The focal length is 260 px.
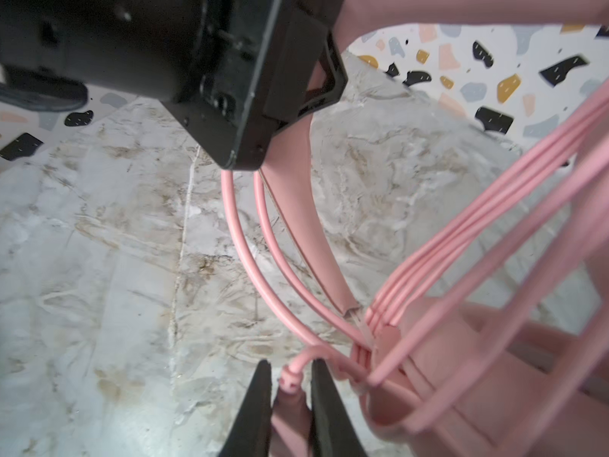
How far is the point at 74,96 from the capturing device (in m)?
0.075

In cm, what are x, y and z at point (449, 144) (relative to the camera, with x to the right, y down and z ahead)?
(23.5, -12.9, 43.1)

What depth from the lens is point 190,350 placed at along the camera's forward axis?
0.277 metres

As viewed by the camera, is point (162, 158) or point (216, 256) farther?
point (162, 158)

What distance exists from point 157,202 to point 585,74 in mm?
598

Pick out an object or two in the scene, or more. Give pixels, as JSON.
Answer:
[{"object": "pink cable", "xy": [244, 245]}]

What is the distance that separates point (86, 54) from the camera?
62 millimetres

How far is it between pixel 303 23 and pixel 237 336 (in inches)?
11.17

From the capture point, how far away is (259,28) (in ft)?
0.211

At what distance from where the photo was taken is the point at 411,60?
0.489 m

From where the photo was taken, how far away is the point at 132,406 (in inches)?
9.91

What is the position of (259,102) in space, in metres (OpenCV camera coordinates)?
(-0.013, -0.034, 0.072)

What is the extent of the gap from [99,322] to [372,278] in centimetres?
32.5

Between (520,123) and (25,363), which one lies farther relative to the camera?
(520,123)

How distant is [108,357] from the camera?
0.881ft

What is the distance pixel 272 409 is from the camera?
0.067 metres

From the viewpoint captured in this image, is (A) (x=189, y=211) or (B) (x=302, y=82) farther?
(A) (x=189, y=211)

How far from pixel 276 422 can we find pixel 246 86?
0.084m
